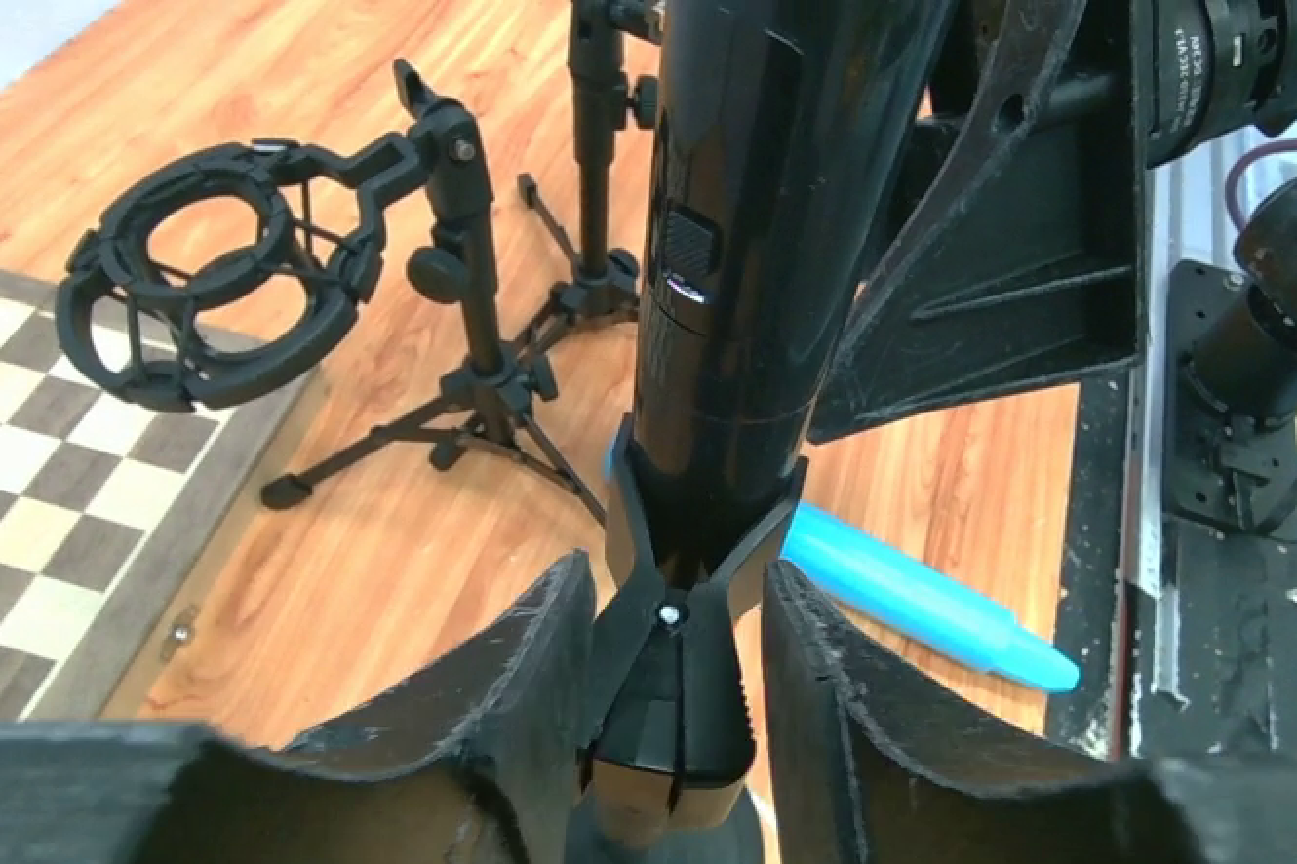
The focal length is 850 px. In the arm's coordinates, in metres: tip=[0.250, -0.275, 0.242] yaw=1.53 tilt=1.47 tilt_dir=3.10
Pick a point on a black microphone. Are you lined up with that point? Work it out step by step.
Black microphone: pixel (747, 256)
Going straight down, the gripper lands at: (672, 595)
Offset right in the picture: about 0.008 m
Offset up in the picture: about 0.025 m
Picture right, in the arm's axes = (cos(yaw), sin(yaw)) = (cos(1.53), sin(1.53)) = (0.041, 0.999)
Picture up, in the arm's axes = (-sin(yaw), cos(yaw)) = (-0.999, 0.041)
Move = offset right * picture right + offset up * picture up = 0.008 * (0.041, 0.999) + 0.025 * (-0.999, 0.041) = (-0.025, 0.009) m
Goal = tip + move = (0.250, -0.275) + (-0.025, 0.009) = (0.225, -0.266) m
Distance to move = sqrt((-0.025)^2 + 0.009^2) = 0.027 m
Lined up (within 0.02 m)? 0.027 >= 0.02, so no
